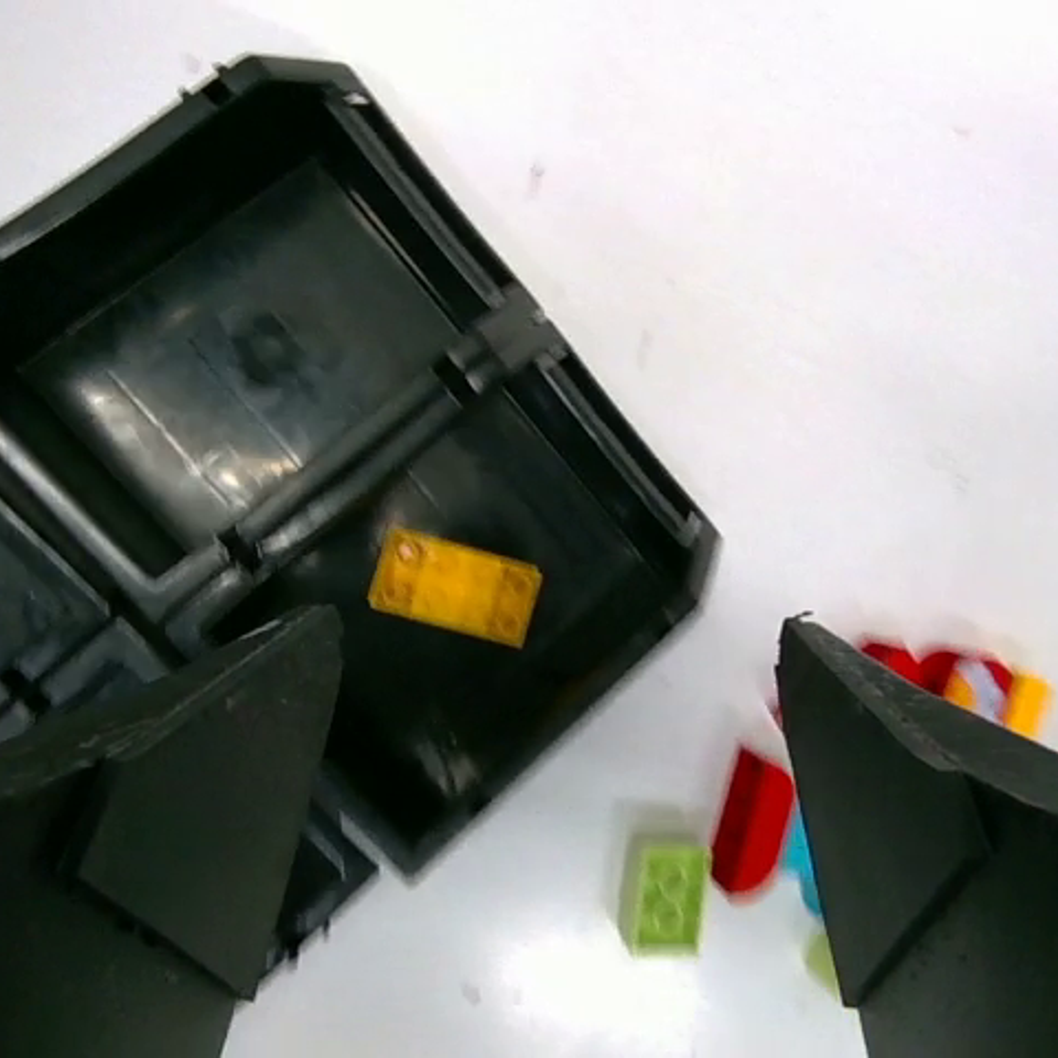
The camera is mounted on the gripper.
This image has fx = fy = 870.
1. Does the lime brick measure less than 5 cm from side to side?
(A) Yes
(B) No
A
2. What's the range from the camera to the tray?
(A) 68.1 cm
(B) 38.0 cm
B
3. How long is the lime brick physically?
(A) 2.6 cm
(B) 5.0 cm
(C) 9.8 cm
(D) 18.9 cm
B
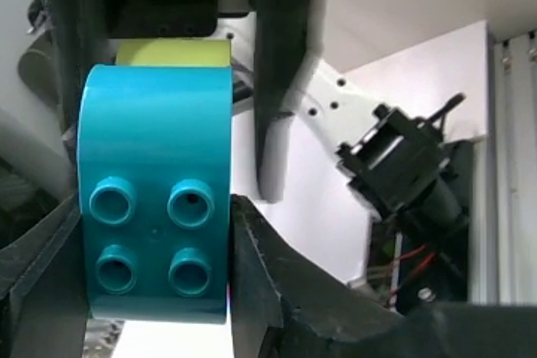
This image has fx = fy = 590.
4. Does the cyan lego seen at <157, 196> measure less than 2 cm from side to side?
(A) Yes
(B) No
B
5. What's the range from the camera to the cyan lego seen at <157, 196>?
(A) 18.6 cm
(B) 7.8 cm
(C) 12.1 cm
(D) 28.7 cm
C
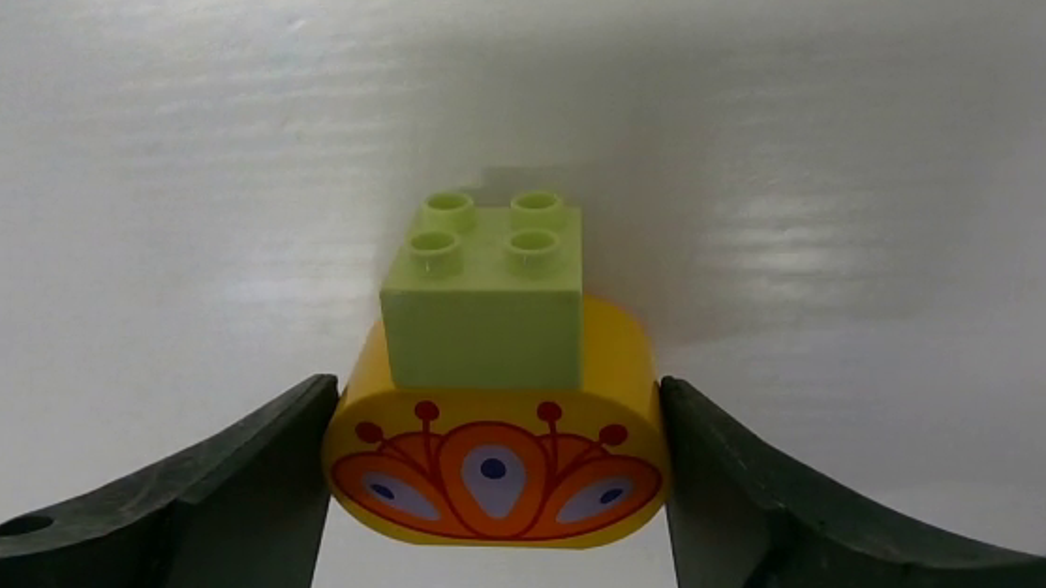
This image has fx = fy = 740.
6. Does the lime green brick seen at <485, 297> measure less than 6.9 cm from side to side?
(A) No
(B) Yes
B
7. What's the range from the camera to the orange-yellow brick seen at <494, 464>?
(A) 26.3 cm
(B) 12.6 cm
B
